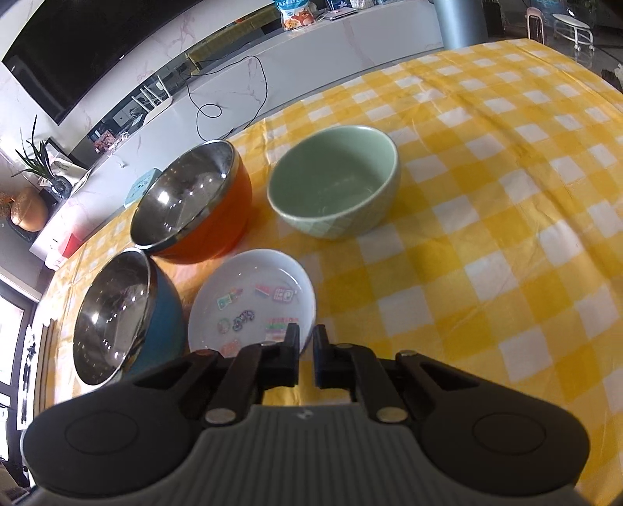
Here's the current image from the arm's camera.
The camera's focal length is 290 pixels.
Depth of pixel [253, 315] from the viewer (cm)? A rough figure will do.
18 cm
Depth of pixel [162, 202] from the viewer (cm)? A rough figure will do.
26 cm
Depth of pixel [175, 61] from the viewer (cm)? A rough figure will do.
114 cm
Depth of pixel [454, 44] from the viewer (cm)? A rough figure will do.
94 cm
